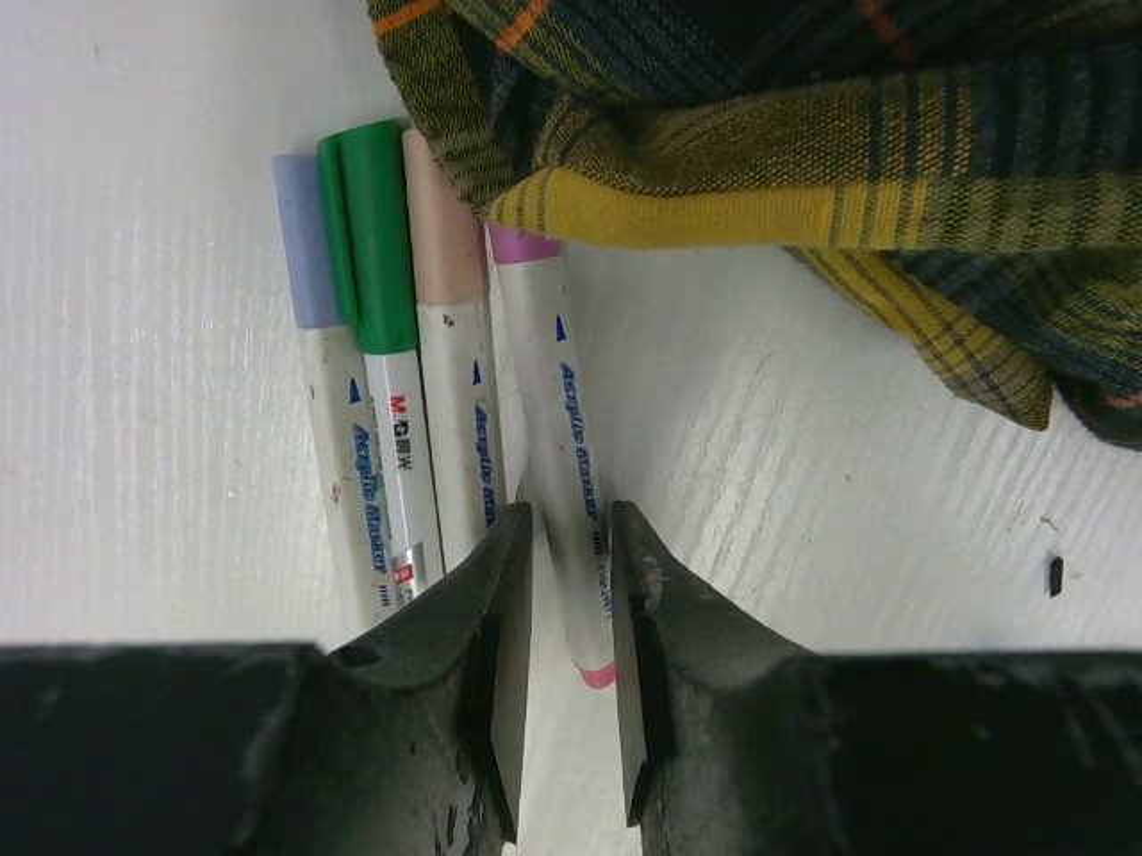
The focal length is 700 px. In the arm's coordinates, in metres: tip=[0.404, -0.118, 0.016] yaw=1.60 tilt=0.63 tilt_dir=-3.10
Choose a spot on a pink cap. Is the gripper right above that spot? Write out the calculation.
Pink cap: pixel (513, 245)
Going straight down, the gripper lands at: (570, 516)
Error right in the picture ≈ -0.009 m
Error up in the picture ≈ 0.056 m
Picture right, in the arm's axes = (cos(yaw), sin(yaw)) = (cos(1.60), sin(1.60)) = (-0.029, 1.000)
Picture up, in the arm's axes = (-sin(yaw), cos(yaw)) = (-1.000, -0.029)
Move = error right × picture right + error up × picture up = -0.009 × (-0.029, 1.000) + 0.056 × (-1.000, -0.029) = (-0.056, -0.011) m
Target = tip + move = (0.404, -0.118) + (-0.056, -0.011) = (0.348, -0.129) m
Distance to move = √((-0.056)² + (-0.011)²) = 0.057 m
Lined up (within 0.02 m)? 0.057 ≥ 0.02, so no
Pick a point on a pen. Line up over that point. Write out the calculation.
Pen: pixel (450, 263)
Going straight down, the gripper lands at: (570, 516)
Error right in the picture ≈ -0.020 m
Error up in the picture ≈ 0.054 m
Picture right, in the arm's axes = (cos(yaw), sin(yaw)) = (cos(1.60), sin(1.60)) = (-0.029, 1.000)
Picture up, in the arm's axes = (-sin(yaw), cos(yaw)) = (-1.000, -0.029)
Move = error right × picture right + error up × picture up = -0.020 × (-0.029, 1.000) + 0.054 × (-1.000, -0.029) = (-0.053, -0.022) m
Target = tip + move = (0.404, -0.118) + (-0.053, -0.022) = (0.351, -0.140) m
Distance to move = √((-0.053)² + (-0.022)²) = 0.057 m
Lined up to begin with (within 0.02 m)? 0.057 ≥ 0.02, so no
